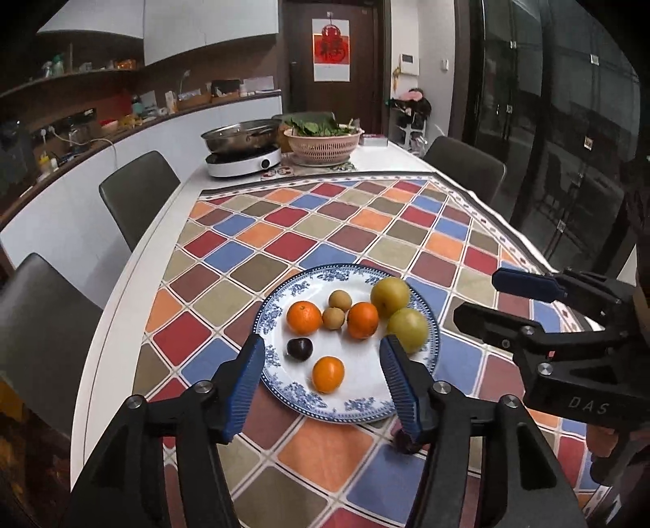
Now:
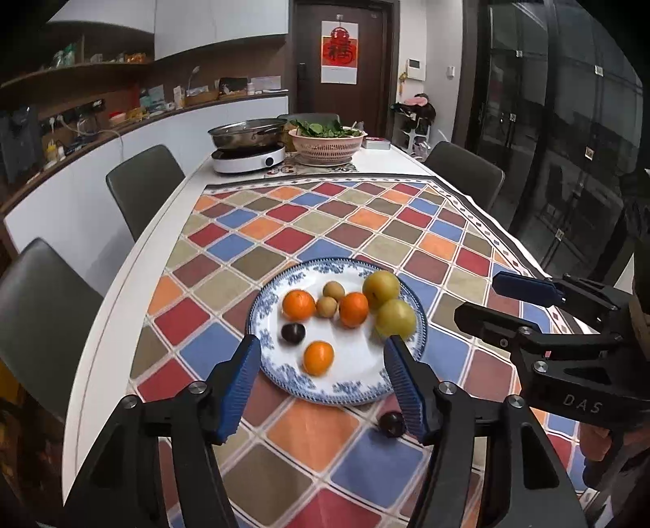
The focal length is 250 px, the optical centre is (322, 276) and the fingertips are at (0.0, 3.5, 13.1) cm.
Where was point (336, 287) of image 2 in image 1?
[343, 296]
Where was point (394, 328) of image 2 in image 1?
[406, 338]
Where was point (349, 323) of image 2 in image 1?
[358, 335]
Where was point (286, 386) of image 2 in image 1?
[295, 405]
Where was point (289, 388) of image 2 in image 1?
[298, 408]
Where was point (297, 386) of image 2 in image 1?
[306, 405]
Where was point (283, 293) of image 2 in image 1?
[287, 304]
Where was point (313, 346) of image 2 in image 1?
[322, 361]
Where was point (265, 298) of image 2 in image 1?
[268, 311]
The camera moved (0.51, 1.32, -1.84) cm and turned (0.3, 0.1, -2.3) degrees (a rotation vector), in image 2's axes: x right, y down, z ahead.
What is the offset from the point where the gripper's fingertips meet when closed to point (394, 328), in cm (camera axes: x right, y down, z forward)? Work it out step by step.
Same point in image 1: (406, 338)
Lens distortion: too large to triangulate
Estimated depth: about 25.9 cm
Right of the camera: about 7.8 cm
Down from the camera: about 5.7 cm
From the fingertips = (right, down, depth) - fingertips = (7.8, 5.7, 25.9) - (0.0, 3.5, 13.1) = (7.8, 2.2, 12.8) cm
Between the fingers? no
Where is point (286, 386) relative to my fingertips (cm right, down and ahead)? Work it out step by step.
Same point in image 1: (295, 405)
Lens distortion: too large to triangulate
Estimated depth: about 23.0 cm
Right of the camera: about -3.5 cm
Down from the camera: about 11.0 cm
From the fingertips = (right, down, depth) - fingertips = (-3.5, 11.0, 23.0) - (0.0, 3.5, 13.1) = (-3.5, 7.5, 9.9) cm
Between the fingers? no
